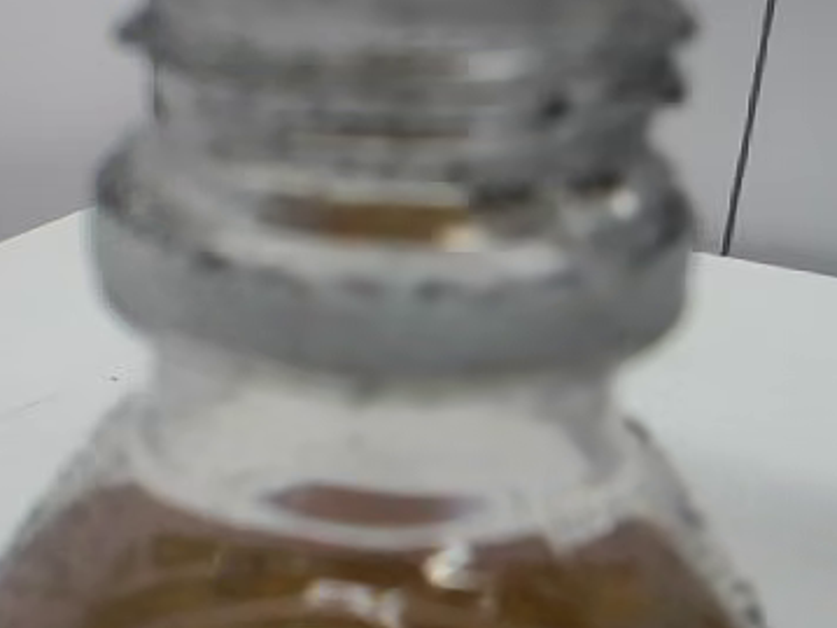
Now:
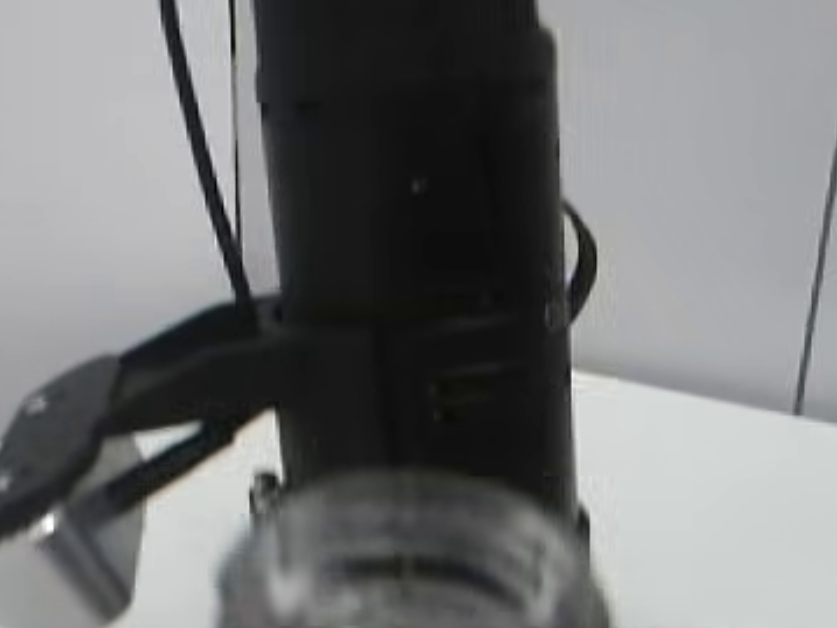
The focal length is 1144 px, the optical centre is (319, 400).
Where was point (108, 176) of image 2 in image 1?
[7, 32]
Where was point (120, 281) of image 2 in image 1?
[24, 147]
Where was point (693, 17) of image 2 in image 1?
out of view
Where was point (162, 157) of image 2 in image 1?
[65, 13]
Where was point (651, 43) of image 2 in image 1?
out of view
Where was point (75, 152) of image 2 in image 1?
out of view
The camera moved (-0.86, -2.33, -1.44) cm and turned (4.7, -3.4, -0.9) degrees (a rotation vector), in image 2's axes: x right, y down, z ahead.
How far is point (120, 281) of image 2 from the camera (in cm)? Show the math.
Same point in image 1: (24, 147)
Lens distortion: small
With the camera's turn undone = (24, 147) rotated by (-4.7, 3.4, 0.9) degrees = (102, 243)
Shift in y = 243 - 281 = -38 px
Pixels from centre = 243 - 400 = -157 px
Depth = (focal length × move down - pixels from centre × move ahead) / shift = (1144 × (-2.33) - (-157) × (-1.44)) / (-38) = (-2665.52 - 226.08) / (-38) = -2891.6 / (-38) = 76.1 cm
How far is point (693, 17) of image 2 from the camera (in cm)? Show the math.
Same point in image 1: out of view, so can't triangulate
Depth by eye ≈ 57.2 cm
